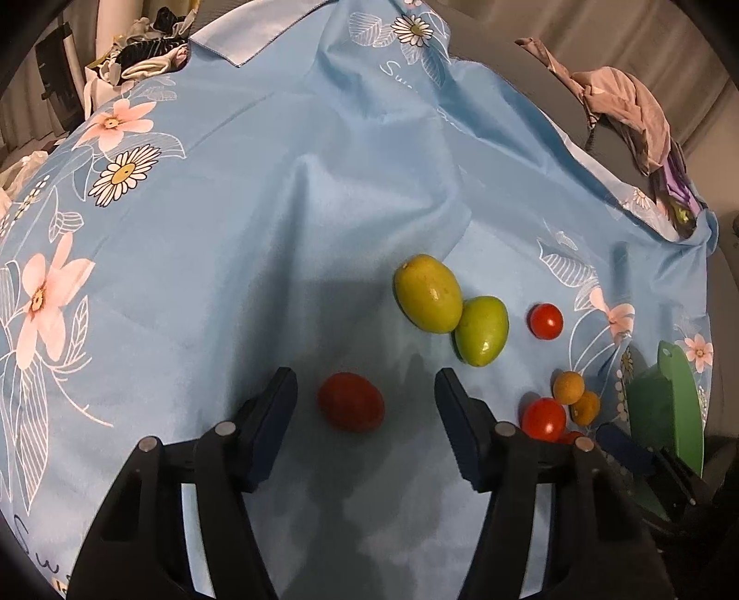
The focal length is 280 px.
> How far into the scene is the blue floral cloth at pixel [276, 207], counting from the camera?
13.6 cm
> For this image, determine the depth of the red tomato at pixel [350, 408].
11.1 cm
> Checking: how far is the spot at pixel [420, 392] from my camera right now?
14.3 cm
